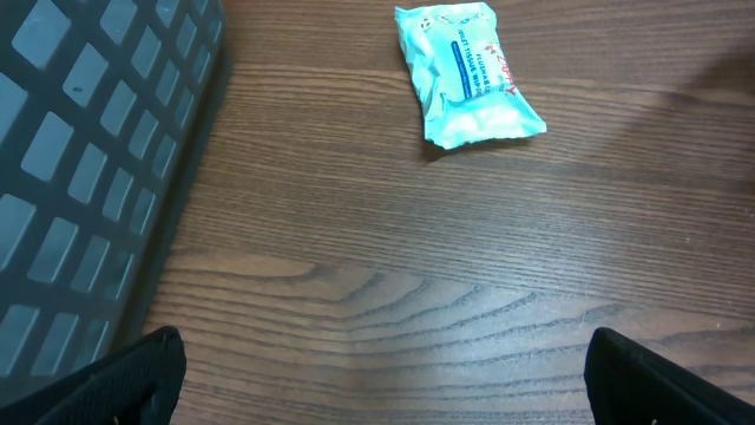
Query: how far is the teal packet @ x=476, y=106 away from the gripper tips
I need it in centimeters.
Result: 19.7 cm
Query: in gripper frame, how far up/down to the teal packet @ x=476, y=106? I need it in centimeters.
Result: up: 2.5 cm
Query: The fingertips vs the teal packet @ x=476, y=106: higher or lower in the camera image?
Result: lower
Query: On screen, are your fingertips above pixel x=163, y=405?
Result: yes
